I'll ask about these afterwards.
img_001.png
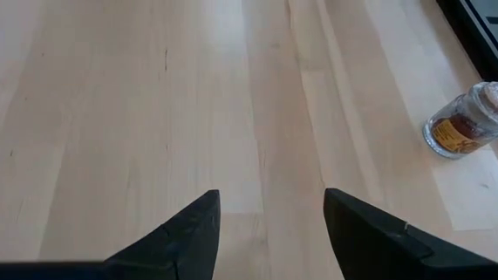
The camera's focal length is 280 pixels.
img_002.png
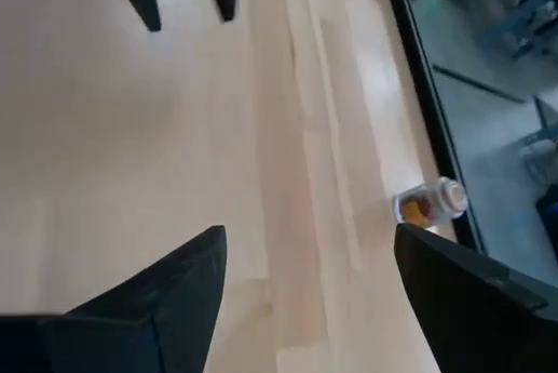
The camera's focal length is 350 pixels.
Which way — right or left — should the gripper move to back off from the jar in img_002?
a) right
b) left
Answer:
b
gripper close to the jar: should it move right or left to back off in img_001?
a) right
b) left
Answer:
b
